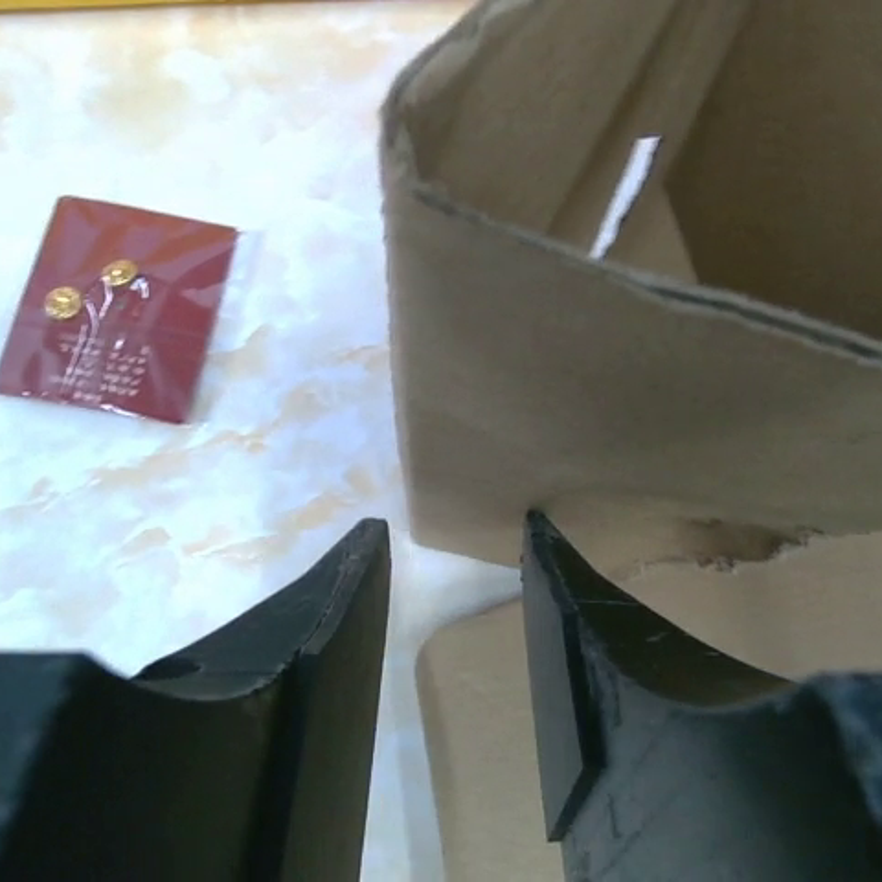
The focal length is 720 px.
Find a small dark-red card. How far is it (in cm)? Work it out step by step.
Location: (118, 307)
Edges: (26, 286), (211, 336)
Apparent span = sqrt((211 - 26)^2 + (336 - 286)^2) = 192 px
True span: about 6.0 cm
Distance from the camera = focal length * true span / apparent span = 720 * 6.0 / 192 = 22.5 cm
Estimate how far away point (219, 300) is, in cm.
22.9
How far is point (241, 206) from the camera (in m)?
0.24
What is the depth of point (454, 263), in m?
0.07
